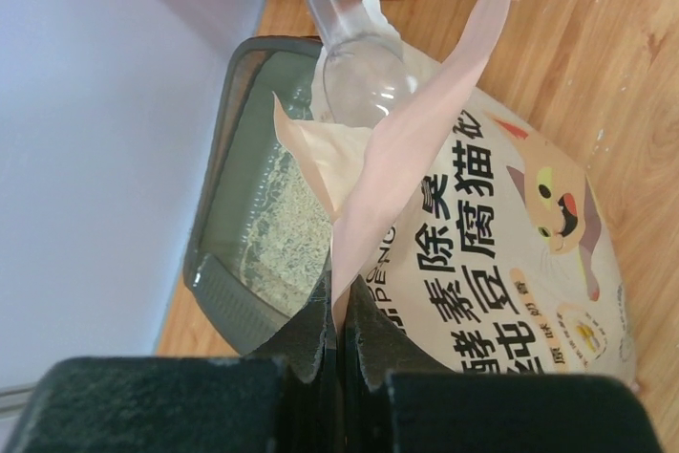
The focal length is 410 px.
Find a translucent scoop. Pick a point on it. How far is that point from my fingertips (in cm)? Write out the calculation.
Where the fingertips would meet: at (341, 282), depth ≈ 14.9 cm
Translucent scoop: at (370, 81), depth ≈ 20.2 cm
Ahead = object depth - fingertip depth = 20.2 - 14.9 = 5.3 cm
Right of the fingertips ≈ 1.3 cm
Down from the fingertips ≈ -9.2 cm
Total distance = √(ahead² + right² + down²) = √(5.3² + 1.3² + (-9.2)²) = 10.7 cm
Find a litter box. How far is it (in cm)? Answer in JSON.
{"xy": [258, 248], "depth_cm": 56.3}
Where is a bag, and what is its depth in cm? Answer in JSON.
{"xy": [471, 236], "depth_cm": 20.0}
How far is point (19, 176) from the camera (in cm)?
49.9
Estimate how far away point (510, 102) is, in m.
0.380
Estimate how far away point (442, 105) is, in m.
0.120
